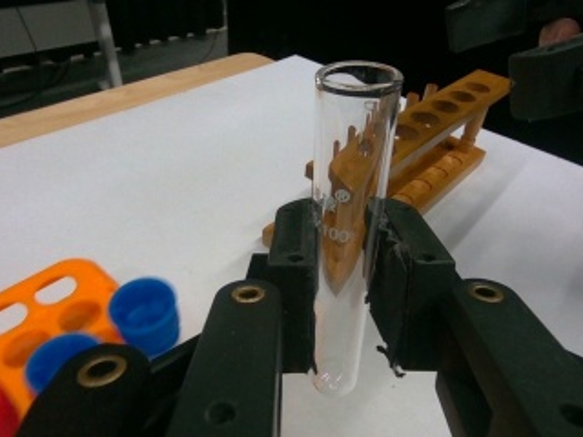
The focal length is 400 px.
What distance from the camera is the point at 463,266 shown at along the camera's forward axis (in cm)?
28.5

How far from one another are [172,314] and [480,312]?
0.236 feet

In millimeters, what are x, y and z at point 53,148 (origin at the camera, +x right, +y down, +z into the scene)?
(-214, -63, 363)

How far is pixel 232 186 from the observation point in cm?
33.9

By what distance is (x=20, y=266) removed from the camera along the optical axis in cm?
26.0

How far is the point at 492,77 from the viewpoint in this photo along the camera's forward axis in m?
0.35

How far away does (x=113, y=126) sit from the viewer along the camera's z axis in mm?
399

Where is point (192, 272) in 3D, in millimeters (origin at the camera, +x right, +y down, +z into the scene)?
(-66, 36, 265)

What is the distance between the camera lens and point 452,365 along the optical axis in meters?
0.06

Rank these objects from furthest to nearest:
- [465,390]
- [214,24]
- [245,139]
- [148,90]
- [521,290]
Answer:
[214,24] > [148,90] > [245,139] > [521,290] > [465,390]

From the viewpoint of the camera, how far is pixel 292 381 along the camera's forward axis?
0.698ft

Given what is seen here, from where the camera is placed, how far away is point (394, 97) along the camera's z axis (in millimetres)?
63

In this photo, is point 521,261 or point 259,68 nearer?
point 521,261

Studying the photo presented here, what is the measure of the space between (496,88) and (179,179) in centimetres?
28.3

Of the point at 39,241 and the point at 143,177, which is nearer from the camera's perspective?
the point at 39,241

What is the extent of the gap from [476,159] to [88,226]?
0.34 metres

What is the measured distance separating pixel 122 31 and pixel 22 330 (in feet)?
7.43
